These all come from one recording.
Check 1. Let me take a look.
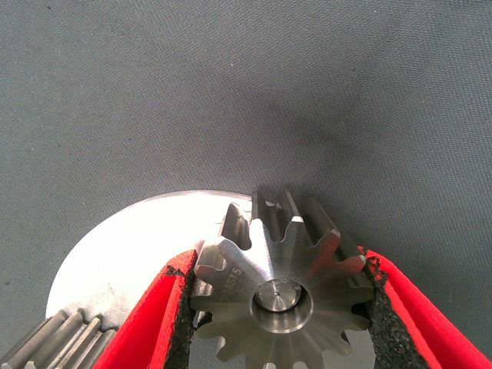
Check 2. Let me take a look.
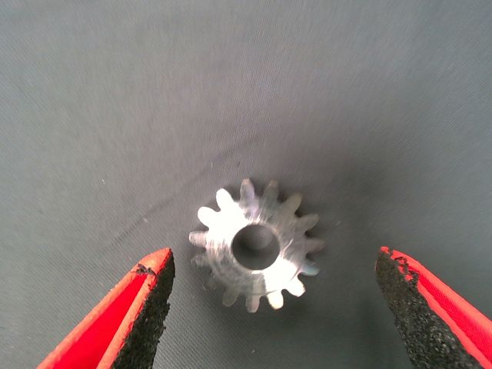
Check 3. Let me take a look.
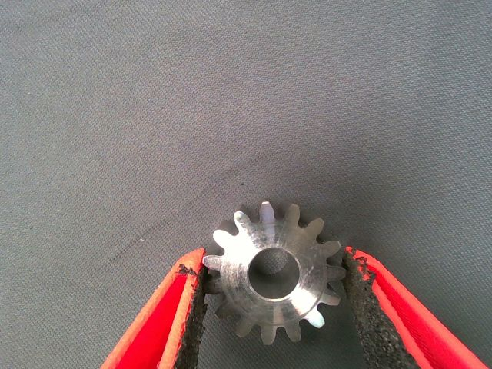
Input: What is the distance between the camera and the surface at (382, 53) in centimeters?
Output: 10.6cm
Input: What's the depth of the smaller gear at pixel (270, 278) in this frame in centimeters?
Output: 9.0cm
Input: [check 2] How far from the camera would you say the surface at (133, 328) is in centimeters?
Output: 6.1cm
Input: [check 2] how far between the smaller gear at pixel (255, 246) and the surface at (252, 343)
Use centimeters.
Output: 4.0cm
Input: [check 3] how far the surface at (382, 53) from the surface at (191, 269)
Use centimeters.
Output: 9.8cm
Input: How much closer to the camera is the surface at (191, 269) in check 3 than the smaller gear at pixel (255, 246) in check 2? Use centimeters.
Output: 2.5cm
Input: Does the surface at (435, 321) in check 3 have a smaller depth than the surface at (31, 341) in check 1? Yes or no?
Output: yes
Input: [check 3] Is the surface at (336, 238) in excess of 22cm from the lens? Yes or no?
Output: no
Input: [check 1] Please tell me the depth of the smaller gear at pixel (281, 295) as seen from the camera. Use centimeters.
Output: 8.0cm
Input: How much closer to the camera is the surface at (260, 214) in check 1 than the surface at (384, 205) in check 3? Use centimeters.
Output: 2.4cm
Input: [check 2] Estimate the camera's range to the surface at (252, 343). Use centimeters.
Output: 11.4cm
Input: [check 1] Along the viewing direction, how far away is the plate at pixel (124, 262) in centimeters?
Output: 11.2cm
